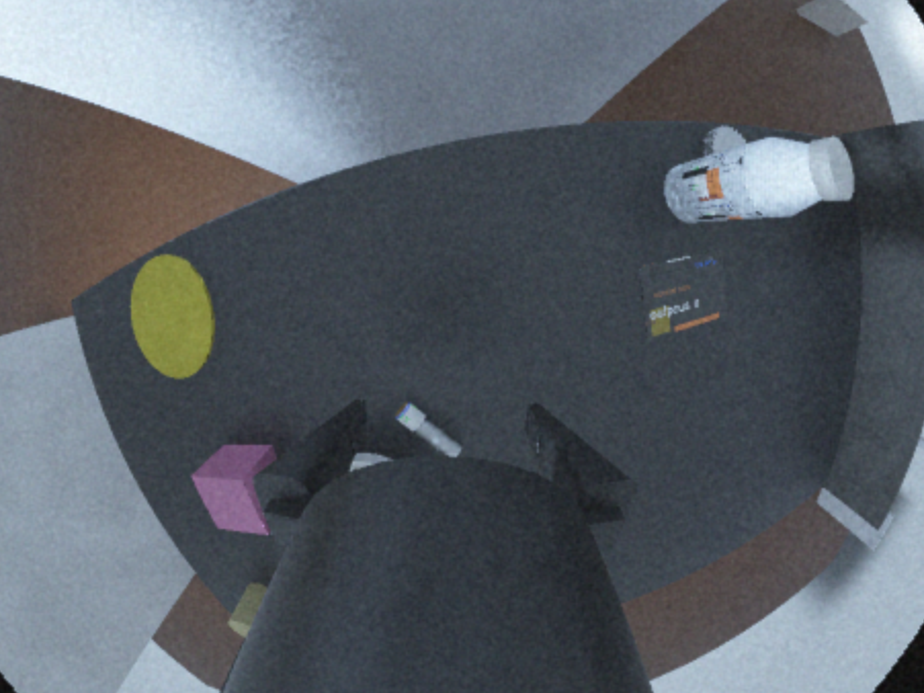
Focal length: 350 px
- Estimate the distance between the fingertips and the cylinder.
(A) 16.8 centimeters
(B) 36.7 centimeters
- B
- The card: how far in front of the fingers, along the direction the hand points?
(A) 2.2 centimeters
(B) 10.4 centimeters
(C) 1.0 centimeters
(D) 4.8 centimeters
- B
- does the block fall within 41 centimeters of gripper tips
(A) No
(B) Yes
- B
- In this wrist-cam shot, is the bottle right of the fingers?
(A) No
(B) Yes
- B
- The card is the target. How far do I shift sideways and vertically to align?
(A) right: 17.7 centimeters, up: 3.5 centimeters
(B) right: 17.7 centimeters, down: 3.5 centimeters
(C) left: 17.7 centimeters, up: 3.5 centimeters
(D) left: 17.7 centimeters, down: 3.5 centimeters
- A
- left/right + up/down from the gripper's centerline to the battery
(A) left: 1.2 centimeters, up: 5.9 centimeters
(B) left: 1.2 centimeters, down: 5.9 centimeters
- B
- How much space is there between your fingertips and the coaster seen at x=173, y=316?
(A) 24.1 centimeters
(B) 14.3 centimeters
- A
